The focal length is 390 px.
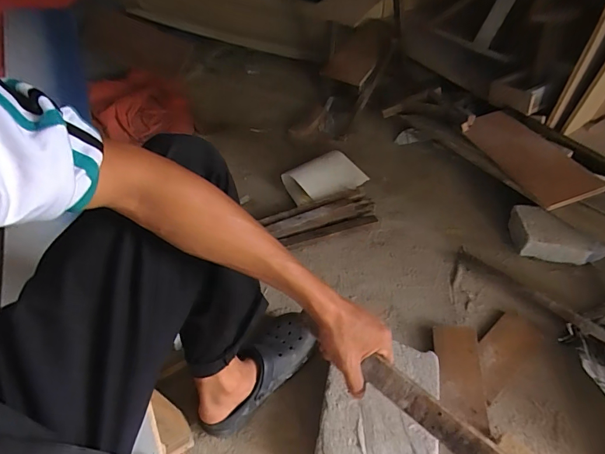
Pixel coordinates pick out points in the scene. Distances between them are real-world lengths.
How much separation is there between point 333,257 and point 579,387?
54.7cm

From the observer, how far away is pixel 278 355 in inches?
28.54

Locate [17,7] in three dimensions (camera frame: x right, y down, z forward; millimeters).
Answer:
(-874, -674, 1236)

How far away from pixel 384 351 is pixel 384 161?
31.61 inches

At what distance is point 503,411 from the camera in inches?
28.18

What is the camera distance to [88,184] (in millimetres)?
311

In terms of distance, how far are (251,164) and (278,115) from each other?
11.56 inches

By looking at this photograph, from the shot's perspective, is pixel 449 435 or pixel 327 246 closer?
pixel 449 435

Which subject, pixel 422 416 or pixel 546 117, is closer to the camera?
pixel 422 416

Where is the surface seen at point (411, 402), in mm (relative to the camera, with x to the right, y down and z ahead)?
(120, 193, 421)

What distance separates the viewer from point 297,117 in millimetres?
1355

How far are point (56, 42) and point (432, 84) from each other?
124.7cm

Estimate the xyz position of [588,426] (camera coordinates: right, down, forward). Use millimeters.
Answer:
(514, 358, 674)

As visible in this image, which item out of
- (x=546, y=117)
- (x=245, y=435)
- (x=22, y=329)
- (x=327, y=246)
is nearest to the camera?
(x=22, y=329)

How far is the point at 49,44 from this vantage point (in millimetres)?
1248

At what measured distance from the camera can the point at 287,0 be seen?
1319 mm

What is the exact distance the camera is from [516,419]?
70.8 centimetres

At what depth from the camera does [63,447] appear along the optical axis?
0.36 meters

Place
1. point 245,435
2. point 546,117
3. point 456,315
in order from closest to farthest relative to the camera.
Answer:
point 245,435 < point 456,315 < point 546,117

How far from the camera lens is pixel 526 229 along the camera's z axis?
91.5 cm

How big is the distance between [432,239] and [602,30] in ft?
2.38

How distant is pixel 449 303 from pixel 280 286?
22.58 inches

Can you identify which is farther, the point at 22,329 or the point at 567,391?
the point at 567,391
